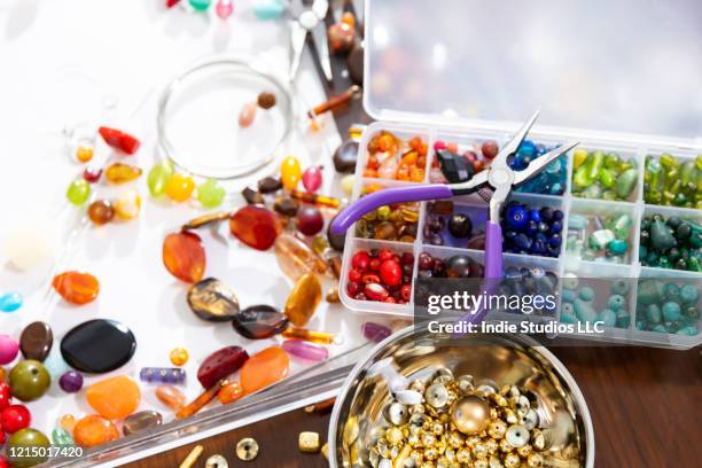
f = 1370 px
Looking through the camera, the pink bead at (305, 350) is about 64.0 centimeters away.
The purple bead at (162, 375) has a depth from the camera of 63.8 centimeters.
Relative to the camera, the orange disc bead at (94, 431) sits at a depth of 62.6 centimeters.
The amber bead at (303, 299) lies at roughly 64.2 centimeters from the camera.
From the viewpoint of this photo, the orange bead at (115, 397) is 63.3 centimeters away.
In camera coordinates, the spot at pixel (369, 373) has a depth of 59.5 centimeters.
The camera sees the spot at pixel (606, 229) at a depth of 64.0 centimeters.
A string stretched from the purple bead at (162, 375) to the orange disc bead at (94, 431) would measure 4.0 centimeters.
